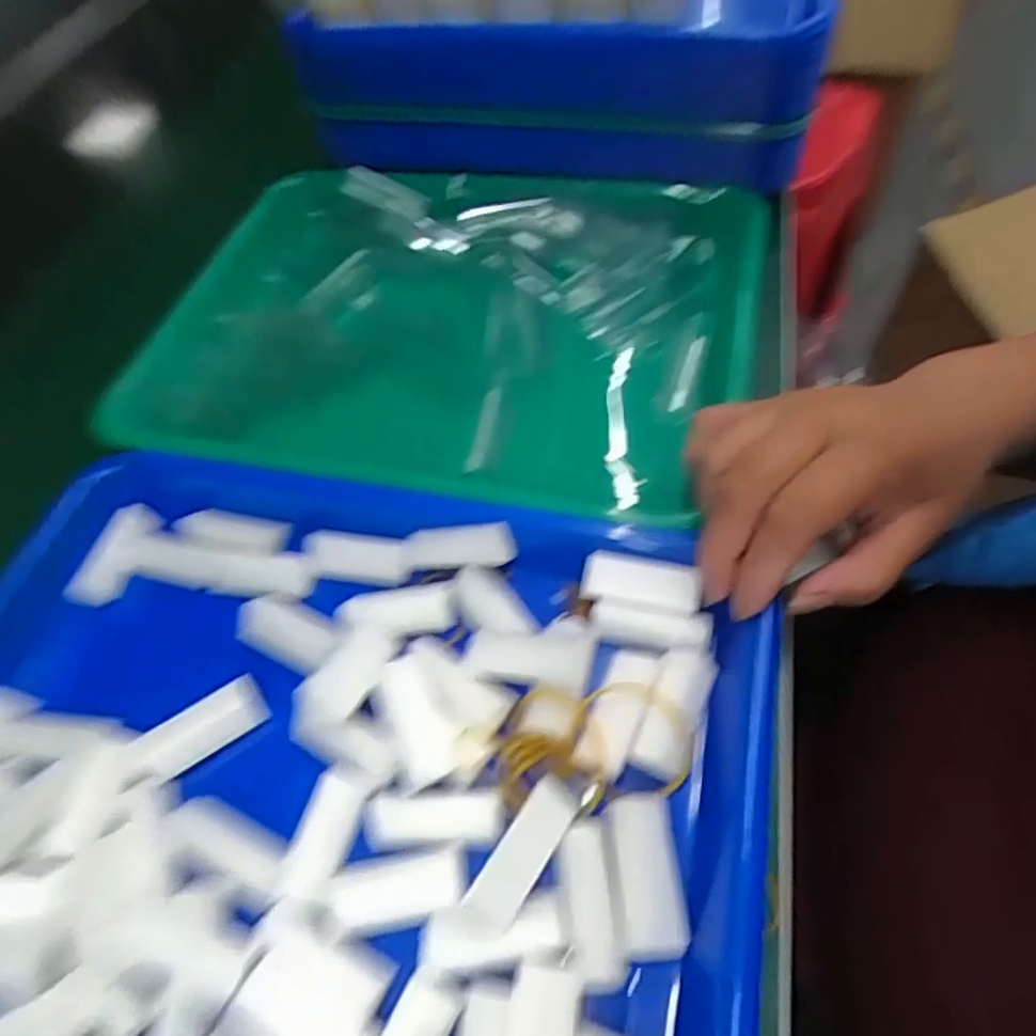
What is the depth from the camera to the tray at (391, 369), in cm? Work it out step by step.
Edges: (182, 295), (751, 381)
Real span parallel to the image plane ≈ 34.2 cm
Apparent span = √((751 - 182)² + (381 - 295)²) = 575 px
Focal length ≈ 640 px
Depth = focal length · real span / apparent span = 640 · 34.2 / 575 = 38.1 cm
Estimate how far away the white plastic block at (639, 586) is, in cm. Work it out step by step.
Edges: (582, 573), (700, 590)
Real span parallel to the image plane ≈ 4.9 cm
Apparent span = √((700 - 582)² + (590 - 573)²) = 119 px
Depth = focal length · real span / apparent span = 640 · 4.9 / 119 = 26.4 cm
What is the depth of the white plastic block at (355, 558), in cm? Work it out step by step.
Edges: (303, 551), (408, 565)
Real span parallel to the image plane ≈ 4.8 cm
Apparent span = √((408 - 303)² + (565 - 551)²) = 106 px
Depth = focal length · real span / apparent span = 640 · 4.8 / 106 = 29.0 cm
